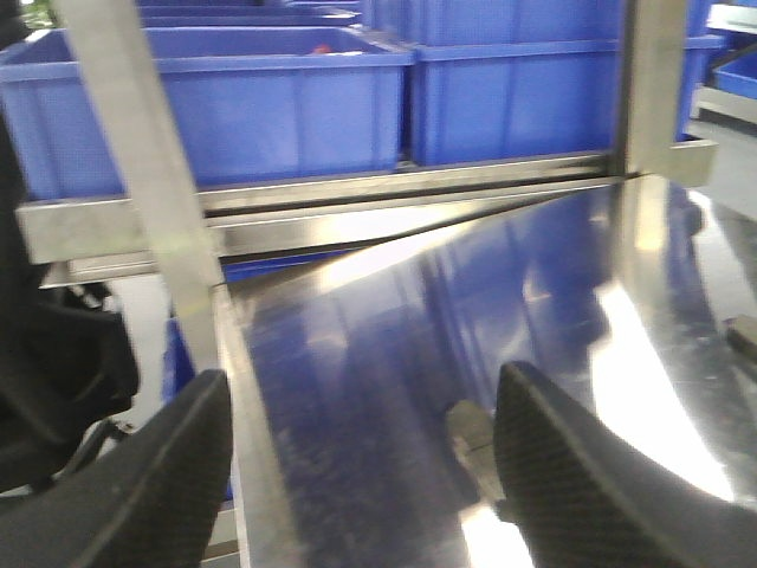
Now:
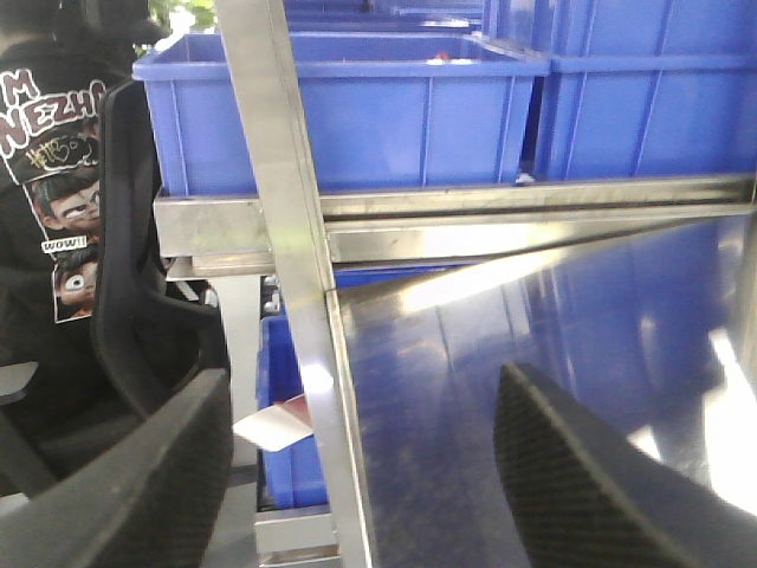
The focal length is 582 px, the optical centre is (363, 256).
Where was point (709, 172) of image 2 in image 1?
[572, 150]
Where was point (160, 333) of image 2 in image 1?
[55, 344]
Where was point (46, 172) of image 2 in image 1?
out of view
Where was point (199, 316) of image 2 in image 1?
[98, 324]
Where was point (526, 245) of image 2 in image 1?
[407, 228]
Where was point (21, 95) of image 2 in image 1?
out of view
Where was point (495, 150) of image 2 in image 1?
[371, 139]
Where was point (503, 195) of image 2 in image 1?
[382, 182]
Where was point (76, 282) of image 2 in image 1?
out of view
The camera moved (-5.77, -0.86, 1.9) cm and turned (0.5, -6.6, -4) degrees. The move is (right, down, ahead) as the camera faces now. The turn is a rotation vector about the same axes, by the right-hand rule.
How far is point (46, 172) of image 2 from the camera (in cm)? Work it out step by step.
Match in image 1: out of view, so can't triangulate
Depth ≈ 95.5 cm
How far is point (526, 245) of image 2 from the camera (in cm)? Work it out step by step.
Match in image 1: (407, 228)
Lens distortion: small
With the camera's turn undone = (407, 228) rotated by (-0.5, 6.6, 4) degrees = (477, 238)
Parallax in x = 477 - 526 = -49 px
Pixels from centre = 477 - 363 = 114 px
Depth = (focal length * move right - pixels from centre * move ahead) / parallax = (582 * (-5.77) - 114 * 1.9) / (-49) = (-3358.14 - 216.6) / (-49) = -3574.74 / (-49) = 73.0 cm
